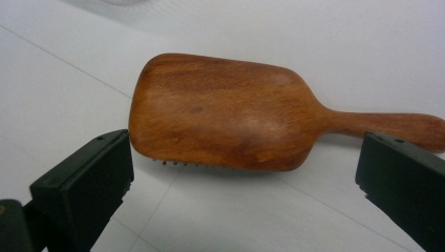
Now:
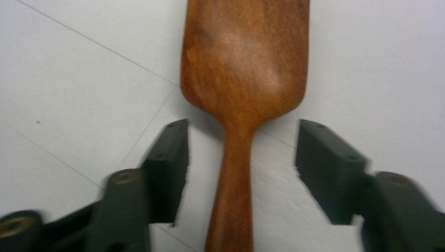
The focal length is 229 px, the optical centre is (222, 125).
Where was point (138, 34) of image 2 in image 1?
hidden
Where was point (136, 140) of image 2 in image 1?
[167, 189]
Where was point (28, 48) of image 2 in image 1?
[73, 104]
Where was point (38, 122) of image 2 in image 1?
hidden
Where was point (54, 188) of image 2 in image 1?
hidden
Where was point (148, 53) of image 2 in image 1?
hidden
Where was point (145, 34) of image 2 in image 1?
hidden
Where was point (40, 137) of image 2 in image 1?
hidden
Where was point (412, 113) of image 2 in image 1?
hidden
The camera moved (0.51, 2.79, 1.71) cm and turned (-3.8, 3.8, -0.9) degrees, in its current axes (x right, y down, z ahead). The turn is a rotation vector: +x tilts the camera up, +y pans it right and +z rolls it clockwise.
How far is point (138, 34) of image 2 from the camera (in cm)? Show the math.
In image 1: hidden, so can't triangulate
Depth ≈ 19.6 cm
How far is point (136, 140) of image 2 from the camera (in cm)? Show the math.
In image 1: (167, 189)
Lens distortion: small
Corrected for the turn = (167, 189) rotated by (3.8, -3.8, 0.9) degrees = (151, 173)
Parallax in y = 173 - 140 = 33 px
Pixels from centre = 173 - 125 = 48 px
Depth = (focal length * move down - pixels from centre * move ahead) / parallax = (229 * 2.79 - 48 * 1.71) / 33 = (638.91 - 82.08) / 33 = 556.83 / 33 = 16.9 cm
